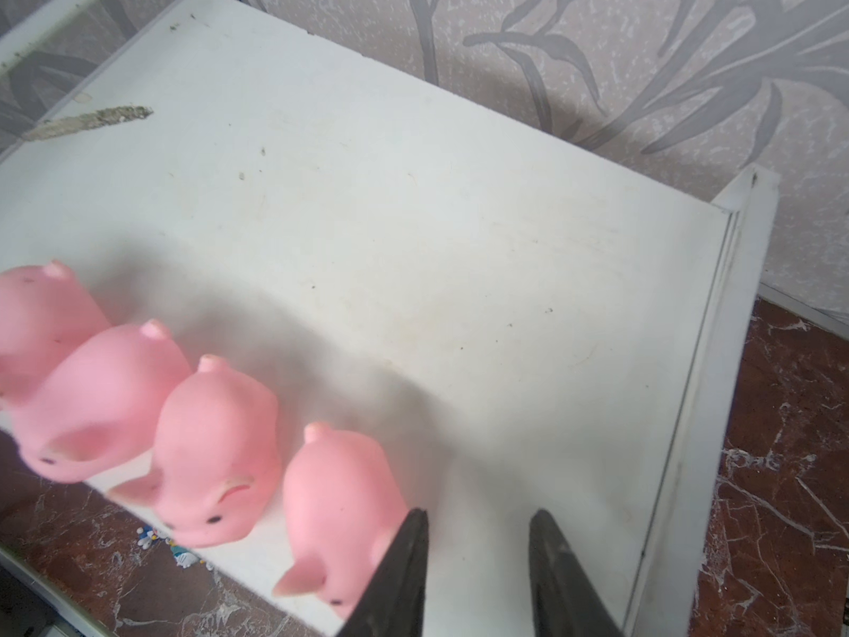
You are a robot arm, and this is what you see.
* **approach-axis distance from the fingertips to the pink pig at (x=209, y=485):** 0.2 inches.
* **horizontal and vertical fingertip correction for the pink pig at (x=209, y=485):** Left: 2.7 inches, up: 0.3 inches.
